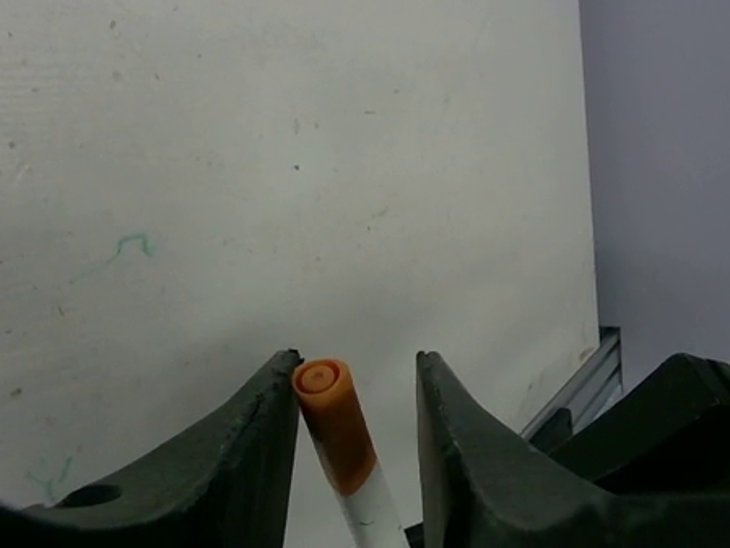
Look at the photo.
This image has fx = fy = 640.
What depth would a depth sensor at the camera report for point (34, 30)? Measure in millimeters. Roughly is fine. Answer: 214 mm
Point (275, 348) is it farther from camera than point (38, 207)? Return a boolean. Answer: True
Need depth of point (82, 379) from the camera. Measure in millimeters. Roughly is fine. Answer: 231 mm
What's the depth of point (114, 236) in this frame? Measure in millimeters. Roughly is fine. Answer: 239 mm
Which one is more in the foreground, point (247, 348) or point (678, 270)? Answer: Point (247, 348)
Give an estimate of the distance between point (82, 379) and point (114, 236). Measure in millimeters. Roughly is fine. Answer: 53 mm
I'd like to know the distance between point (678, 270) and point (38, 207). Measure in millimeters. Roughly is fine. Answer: 662 mm
